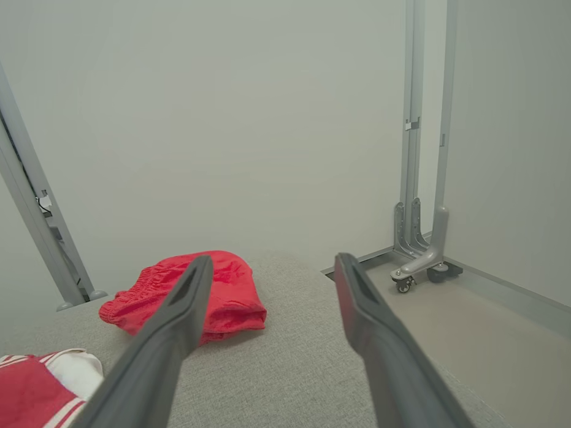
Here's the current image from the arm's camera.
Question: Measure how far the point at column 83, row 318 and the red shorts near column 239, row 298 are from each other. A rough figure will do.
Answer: 0.25 metres.

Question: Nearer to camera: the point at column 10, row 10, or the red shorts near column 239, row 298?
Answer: The red shorts near column 239, row 298.

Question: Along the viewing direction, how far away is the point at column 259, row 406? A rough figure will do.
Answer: 0.25 metres.

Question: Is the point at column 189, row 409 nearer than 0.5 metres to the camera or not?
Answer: Yes.

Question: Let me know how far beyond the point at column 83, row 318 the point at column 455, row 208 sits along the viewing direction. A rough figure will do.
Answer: 0.49 metres.

